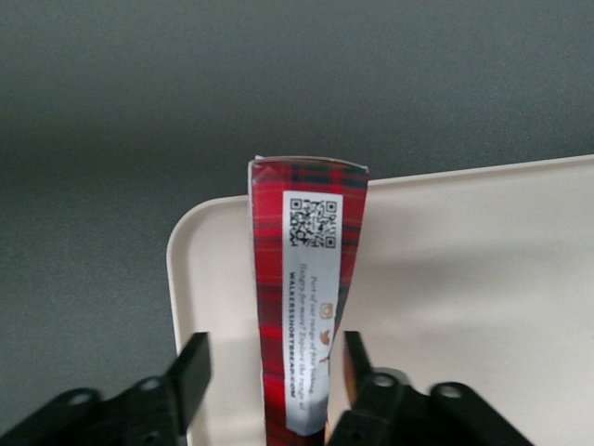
Question: Work out how far the point at x=358, y=223 is from the camera's viewpoint. Give it in centimeters.
Answer: 11.2 centimeters, roughly.

Question: what depth is the red cookie box near x=305, y=308 at
Give it in centimeters.
Answer: About 10.7 centimeters.

Question: Could you work out the distance between the red cookie box near x=305, y=308 and the point at x=135, y=253, in centimeters?
Answer: My estimate is 15.3 centimeters.

